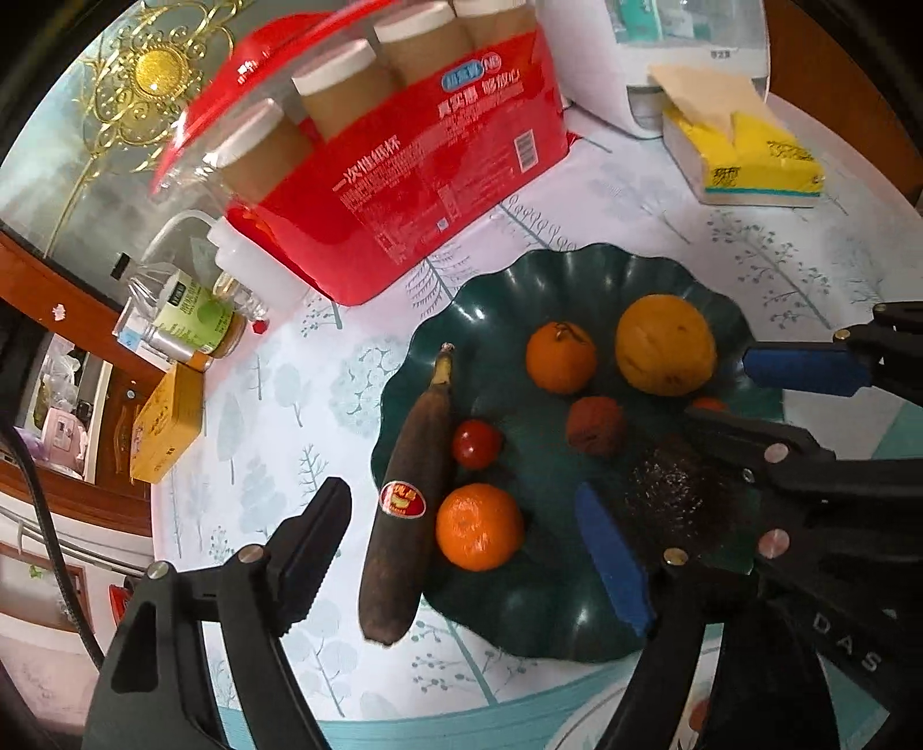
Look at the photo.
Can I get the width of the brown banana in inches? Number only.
1.2
